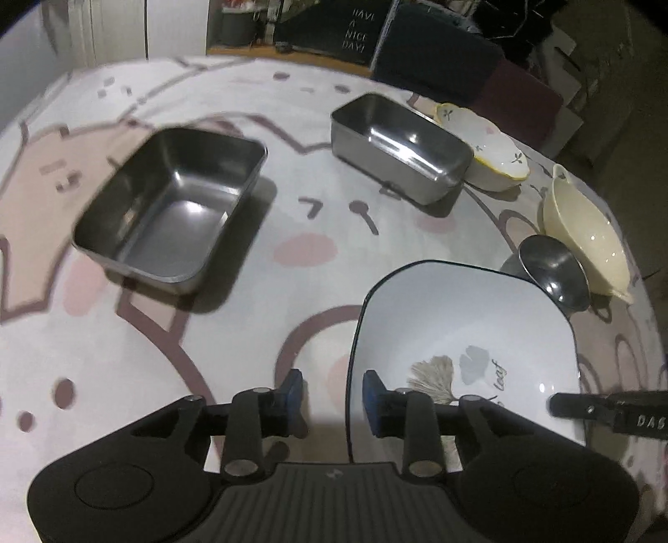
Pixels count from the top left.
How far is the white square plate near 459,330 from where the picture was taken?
20.8 cm
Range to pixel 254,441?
7.0 cm
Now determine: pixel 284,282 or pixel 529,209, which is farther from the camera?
pixel 529,209
